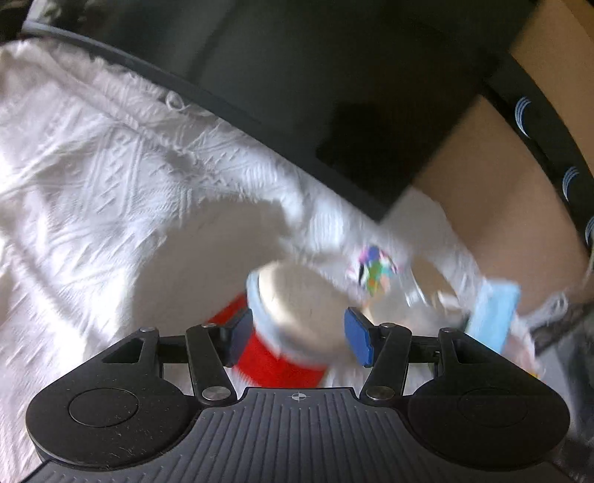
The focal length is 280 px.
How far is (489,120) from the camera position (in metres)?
0.30

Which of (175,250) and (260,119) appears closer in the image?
(175,250)

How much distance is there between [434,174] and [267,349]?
33.4 centimetres

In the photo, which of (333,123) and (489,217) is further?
(489,217)

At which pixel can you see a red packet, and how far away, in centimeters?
(275,358), 20.5 centimeters

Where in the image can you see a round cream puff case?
[297, 307]

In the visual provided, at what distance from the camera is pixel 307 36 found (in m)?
0.21

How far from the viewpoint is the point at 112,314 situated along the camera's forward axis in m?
0.14

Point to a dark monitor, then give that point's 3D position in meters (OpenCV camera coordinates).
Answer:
[297, 93], at (-0.002, -0.143, 0.239)

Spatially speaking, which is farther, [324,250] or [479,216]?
[479,216]

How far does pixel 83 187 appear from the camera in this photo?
6.44 inches

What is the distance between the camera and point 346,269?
327 mm

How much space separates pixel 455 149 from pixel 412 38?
20.2 centimetres

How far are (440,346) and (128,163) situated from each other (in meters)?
0.24

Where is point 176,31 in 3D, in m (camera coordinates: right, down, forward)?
(-0.135, -0.233, 0.217)

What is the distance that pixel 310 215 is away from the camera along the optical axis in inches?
13.17

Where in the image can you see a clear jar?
(427, 297)

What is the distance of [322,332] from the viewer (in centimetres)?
19.1

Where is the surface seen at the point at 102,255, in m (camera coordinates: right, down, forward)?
(-0.132, 0.009, 0.151)

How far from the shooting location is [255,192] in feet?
1.04

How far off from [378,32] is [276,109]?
0.13 metres
